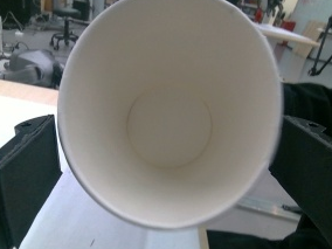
(1) i need the depth for pixel (100,246)
(in metres)
Solution: roughly 0.250 m
(2) i need the depth for pixel (251,214)
(in metres)
Solution: roughly 1.307 m
(3) i need the depth for pixel (121,235)
(in metres)
Solution: roughly 0.266 m
(4) i need the depth for pixel (68,226)
(in metres)
Solution: roughly 0.259 m
(5) i need the depth for pixel (1,232)
(in metres)
Solution: roughly 0.060 m
